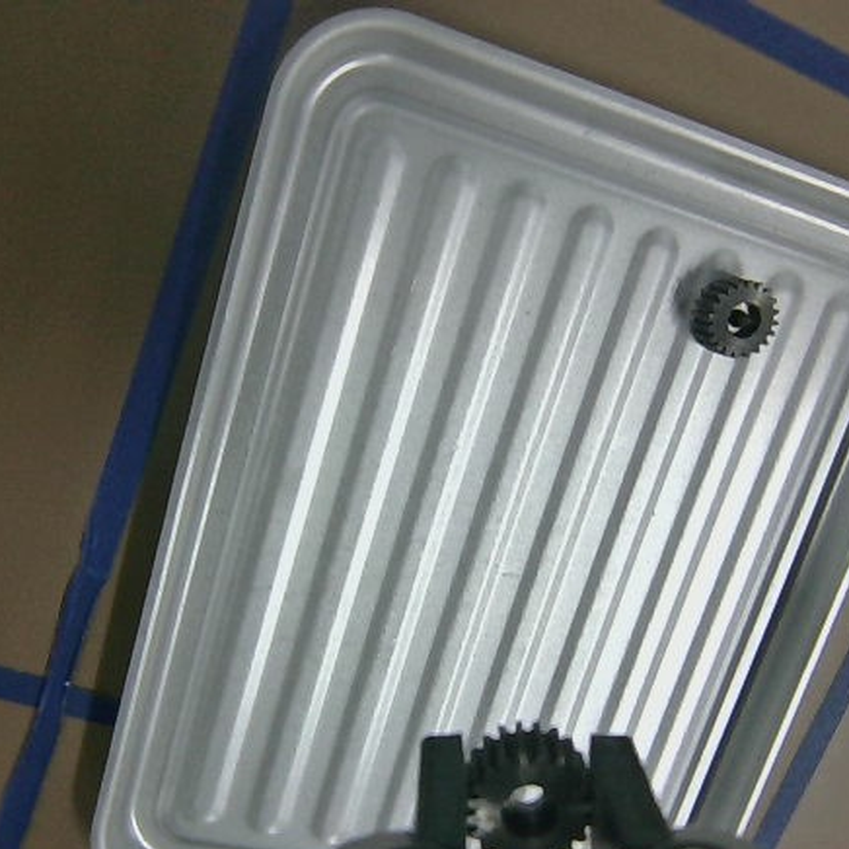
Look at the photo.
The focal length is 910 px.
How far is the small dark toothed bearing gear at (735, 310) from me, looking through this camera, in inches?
9.9 in
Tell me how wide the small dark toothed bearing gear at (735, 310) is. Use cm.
2.2 cm
